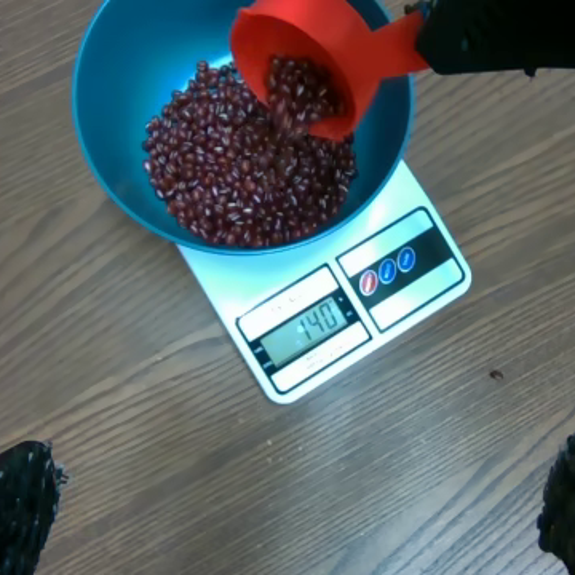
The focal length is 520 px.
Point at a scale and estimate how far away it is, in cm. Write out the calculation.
Position in the image: (348, 312)
Edge pixels: (228, 330), (435, 210)
Span in the image = √((435 − 228)² + (330 − 210)²) = 239 px
True span ≈ 15.2 cm
Depth = focal length × true span ÷ span in the image = 520 × 15.2 ÷ 239 = 33.1 cm
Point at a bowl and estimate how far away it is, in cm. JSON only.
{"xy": [118, 80], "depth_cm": 27.9}
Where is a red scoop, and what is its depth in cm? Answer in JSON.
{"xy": [355, 56], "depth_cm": 19.4}
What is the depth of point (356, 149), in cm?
31.1
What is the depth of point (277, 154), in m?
0.293
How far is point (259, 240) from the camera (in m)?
0.289
